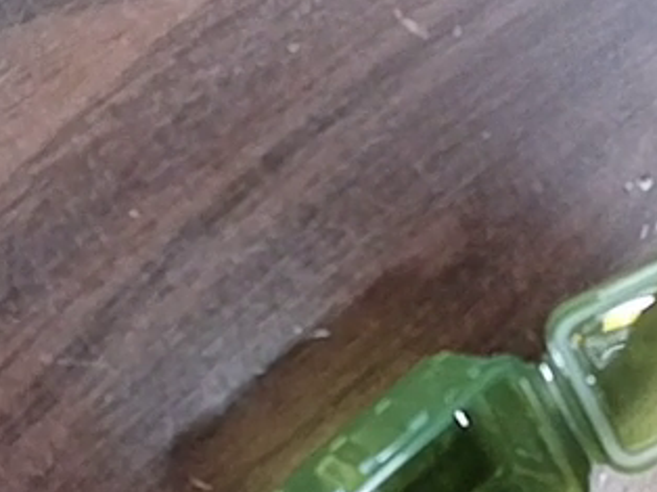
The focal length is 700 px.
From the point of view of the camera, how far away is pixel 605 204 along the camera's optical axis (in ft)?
0.386

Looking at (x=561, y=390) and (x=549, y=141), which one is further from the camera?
(x=549, y=141)

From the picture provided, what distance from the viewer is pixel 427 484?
3.44 inches

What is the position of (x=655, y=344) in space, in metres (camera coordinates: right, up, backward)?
(0.044, -0.013, -0.087)

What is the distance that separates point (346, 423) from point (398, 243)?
0.027 metres

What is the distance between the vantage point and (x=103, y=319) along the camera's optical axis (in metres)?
0.088

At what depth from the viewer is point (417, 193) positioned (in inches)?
4.13

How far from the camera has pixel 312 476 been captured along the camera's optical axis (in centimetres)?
8.4

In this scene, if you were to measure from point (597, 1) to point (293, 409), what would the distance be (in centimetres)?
9.1

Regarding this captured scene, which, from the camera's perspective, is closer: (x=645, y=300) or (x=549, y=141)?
(x=645, y=300)

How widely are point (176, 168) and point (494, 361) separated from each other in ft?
0.161

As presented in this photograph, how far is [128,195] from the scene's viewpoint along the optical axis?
0.091 meters

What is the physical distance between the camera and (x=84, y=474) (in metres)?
0.086

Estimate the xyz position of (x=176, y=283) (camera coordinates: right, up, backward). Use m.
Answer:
(-0.020, -0.005, -0.092)

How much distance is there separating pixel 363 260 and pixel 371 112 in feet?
0.072

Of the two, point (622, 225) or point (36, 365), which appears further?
point (622, 225)

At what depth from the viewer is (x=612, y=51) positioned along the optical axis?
0.121 m

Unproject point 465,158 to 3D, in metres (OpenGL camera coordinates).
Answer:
(0.021, 0.014, -0.108)

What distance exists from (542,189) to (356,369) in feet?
0.143

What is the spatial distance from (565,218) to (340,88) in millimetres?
44

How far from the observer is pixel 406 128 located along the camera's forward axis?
10.5 centimetres
